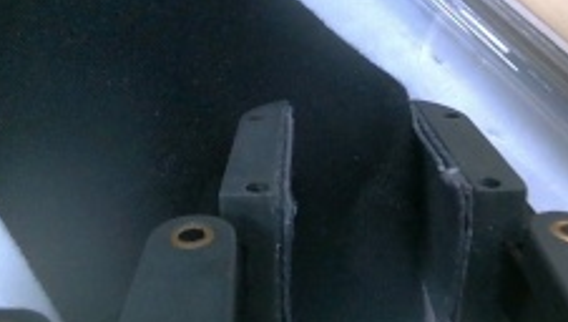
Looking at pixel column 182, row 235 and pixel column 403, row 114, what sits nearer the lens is pixel column 182, row 235.
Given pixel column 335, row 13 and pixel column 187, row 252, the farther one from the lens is pixel column 335, row 13.
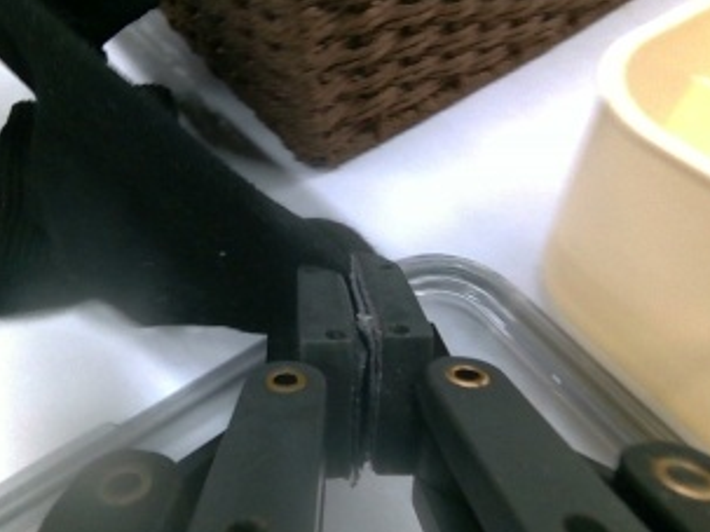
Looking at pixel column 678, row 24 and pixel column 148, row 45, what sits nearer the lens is pixel column 678, row 24.
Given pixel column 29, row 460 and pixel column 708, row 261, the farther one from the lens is pixel column 29, row 460.
